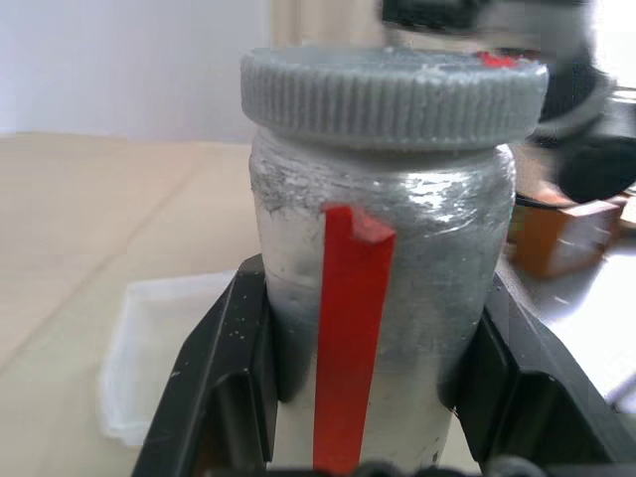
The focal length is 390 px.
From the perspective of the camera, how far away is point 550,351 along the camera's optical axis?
6.3 cm

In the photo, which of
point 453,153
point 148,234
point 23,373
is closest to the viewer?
point 453,153

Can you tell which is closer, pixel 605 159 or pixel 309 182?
pixel 309 182

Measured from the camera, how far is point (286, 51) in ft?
0.220

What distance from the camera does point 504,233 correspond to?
0.064 metres

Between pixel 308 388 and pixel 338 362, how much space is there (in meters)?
0.013

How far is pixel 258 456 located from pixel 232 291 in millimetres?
30

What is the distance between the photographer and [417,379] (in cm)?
6.7

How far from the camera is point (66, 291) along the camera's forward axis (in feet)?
1.117

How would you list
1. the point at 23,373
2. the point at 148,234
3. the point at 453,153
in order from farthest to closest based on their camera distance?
the point at 148,234, the point at 23,373, the point at 453,153

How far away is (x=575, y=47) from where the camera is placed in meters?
0.236

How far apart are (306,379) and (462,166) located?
0.151 feet

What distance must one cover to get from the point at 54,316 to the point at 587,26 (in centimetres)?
43.5

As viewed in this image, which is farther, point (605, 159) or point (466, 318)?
point (605, 159)

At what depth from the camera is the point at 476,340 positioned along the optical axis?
70mm

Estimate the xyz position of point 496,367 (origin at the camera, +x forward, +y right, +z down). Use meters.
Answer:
(0.063, 0.029, 0.021)

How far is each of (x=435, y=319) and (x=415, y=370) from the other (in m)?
0.011

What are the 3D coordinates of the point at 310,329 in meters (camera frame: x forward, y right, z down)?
(0.066, -0.002, 0.015)

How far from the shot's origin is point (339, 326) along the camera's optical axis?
6.1 centimetres

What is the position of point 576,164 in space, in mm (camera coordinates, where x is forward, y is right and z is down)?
(275, 185, -55)

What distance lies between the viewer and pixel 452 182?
56 mm

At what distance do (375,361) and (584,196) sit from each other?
0.288m

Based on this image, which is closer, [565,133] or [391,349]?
[391,349]
